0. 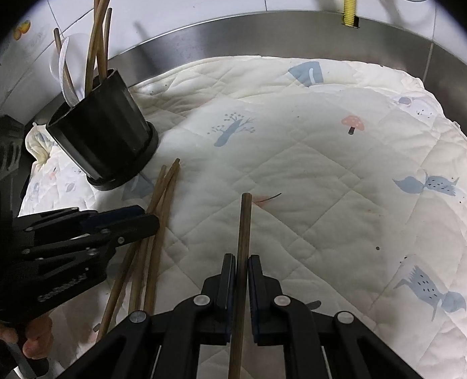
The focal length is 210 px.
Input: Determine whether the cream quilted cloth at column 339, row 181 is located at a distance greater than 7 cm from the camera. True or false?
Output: True.
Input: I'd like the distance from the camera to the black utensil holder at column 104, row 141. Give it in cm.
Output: 17.7 cm.
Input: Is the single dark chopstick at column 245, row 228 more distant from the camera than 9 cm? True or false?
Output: True.
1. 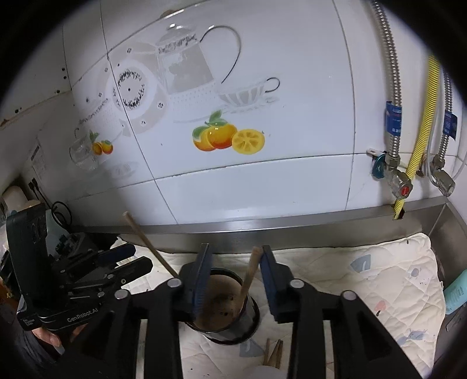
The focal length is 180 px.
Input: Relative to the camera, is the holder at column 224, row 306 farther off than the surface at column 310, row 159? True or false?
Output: True.
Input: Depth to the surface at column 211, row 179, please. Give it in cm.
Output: 28.2 cm.
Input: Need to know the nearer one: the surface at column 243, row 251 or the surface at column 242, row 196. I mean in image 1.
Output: The surface at column 242, row 196.
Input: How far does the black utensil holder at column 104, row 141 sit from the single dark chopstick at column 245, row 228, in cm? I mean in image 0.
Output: 16.5 cm.
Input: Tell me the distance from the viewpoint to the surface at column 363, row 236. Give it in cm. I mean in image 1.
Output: 27.9 cm.
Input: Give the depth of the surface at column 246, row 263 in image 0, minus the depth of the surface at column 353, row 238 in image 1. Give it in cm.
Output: -16.7 cm.
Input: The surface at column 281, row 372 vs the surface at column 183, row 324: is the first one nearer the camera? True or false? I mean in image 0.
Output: False.
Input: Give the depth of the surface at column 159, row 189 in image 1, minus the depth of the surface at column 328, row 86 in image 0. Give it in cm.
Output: 8.0 cm.
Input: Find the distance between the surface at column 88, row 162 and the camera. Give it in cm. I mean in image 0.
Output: 18.4 cm.
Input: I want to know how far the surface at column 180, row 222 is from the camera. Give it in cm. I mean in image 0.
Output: 16.9 cm.
